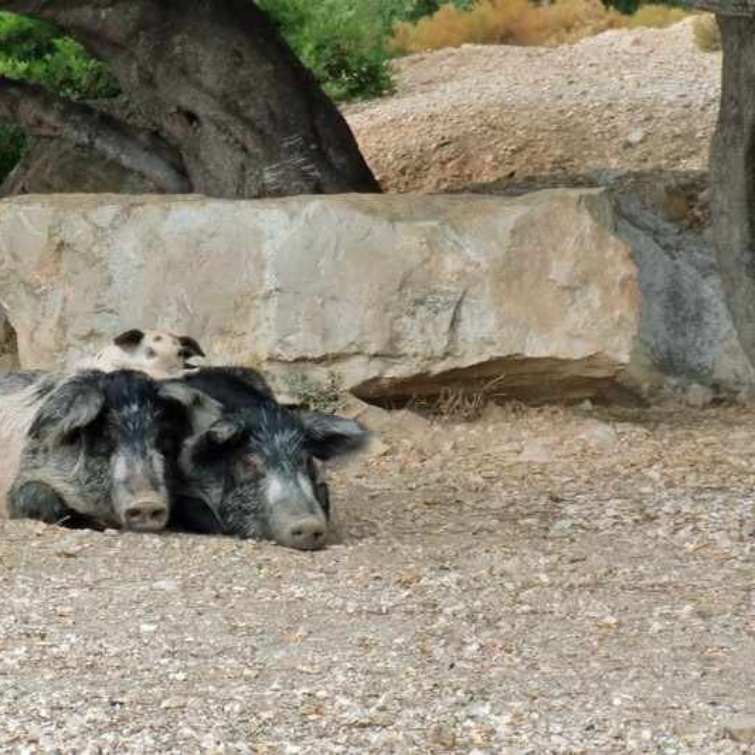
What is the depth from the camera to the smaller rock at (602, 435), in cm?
1590.6
